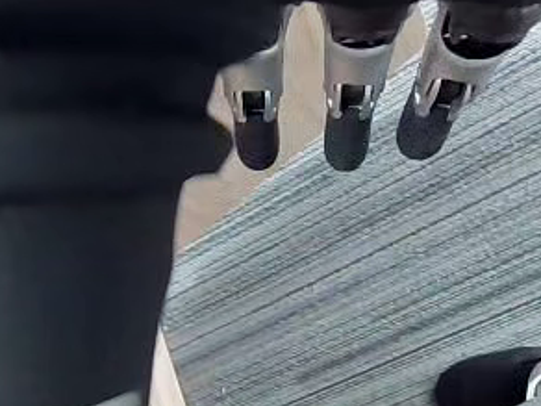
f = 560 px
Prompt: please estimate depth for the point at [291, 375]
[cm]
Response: About 62.4 cm

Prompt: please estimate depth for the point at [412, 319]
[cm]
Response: About 59.6 cm

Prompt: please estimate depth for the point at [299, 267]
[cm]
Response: About 65.8 cm

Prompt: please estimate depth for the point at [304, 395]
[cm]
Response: About 61.2 cm

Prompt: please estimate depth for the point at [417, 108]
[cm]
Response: About 16.1 cm

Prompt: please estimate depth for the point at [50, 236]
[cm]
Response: About 5.7 cm

